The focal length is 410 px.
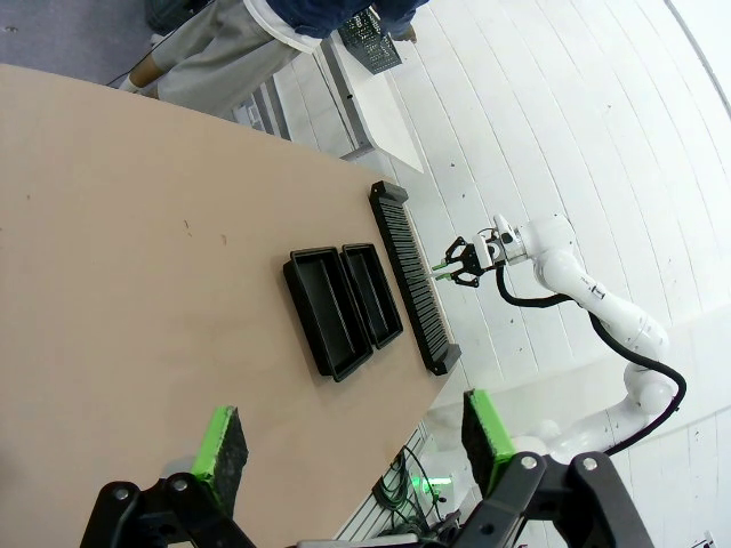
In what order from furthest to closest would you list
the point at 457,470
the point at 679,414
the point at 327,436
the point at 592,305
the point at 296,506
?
the point at 679,414 → the point at 457,470 → the point at 592,305 → the point at 327,436 → the point at 296,506

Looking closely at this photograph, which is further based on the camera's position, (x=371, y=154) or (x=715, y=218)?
(x=371, y=154)

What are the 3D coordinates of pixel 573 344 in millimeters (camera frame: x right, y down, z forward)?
(1071, 331, 1885)

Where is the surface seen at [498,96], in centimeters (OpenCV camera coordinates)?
(70.1, -94.6, 190.7)

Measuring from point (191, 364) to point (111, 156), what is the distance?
0.227 meters

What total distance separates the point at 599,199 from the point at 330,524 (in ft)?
6.214

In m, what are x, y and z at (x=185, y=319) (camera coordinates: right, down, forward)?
(-0.180, 0.041, 0.389)

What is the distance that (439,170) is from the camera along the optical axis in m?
2.090

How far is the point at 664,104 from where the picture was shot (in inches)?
60.63

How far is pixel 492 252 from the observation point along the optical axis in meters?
0.915

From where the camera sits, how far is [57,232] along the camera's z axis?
0.280 metres

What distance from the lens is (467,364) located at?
2146mm

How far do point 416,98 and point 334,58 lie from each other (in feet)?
3.185

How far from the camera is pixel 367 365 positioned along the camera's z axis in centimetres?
69.8

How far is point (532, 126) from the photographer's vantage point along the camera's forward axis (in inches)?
73.03

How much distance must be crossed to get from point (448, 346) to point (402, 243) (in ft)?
0.978

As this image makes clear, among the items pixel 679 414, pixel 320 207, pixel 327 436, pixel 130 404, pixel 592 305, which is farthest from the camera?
pixel 679 414

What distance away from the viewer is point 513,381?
2.043m

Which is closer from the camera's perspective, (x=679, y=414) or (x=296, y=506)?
(x=296, y=506)

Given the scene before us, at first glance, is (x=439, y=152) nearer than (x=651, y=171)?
No

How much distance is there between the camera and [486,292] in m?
2.061

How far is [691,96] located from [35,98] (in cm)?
244.3

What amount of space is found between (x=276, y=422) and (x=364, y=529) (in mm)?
491
